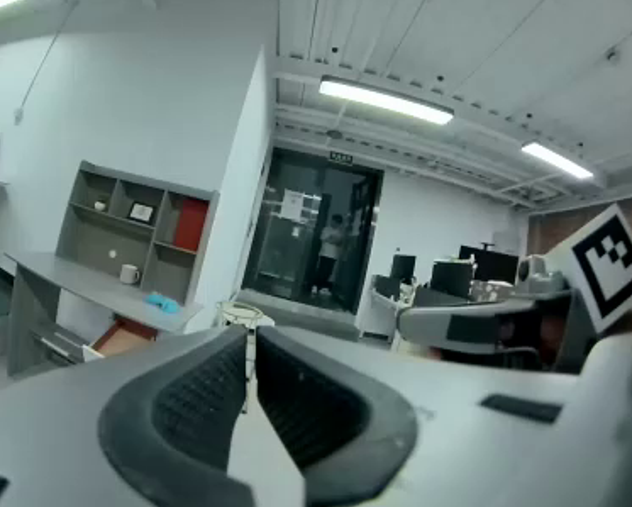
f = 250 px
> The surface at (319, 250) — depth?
4.20 m
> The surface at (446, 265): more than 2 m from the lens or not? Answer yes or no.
yes
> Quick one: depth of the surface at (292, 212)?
4.08 m
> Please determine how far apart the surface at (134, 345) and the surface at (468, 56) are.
3.00 m
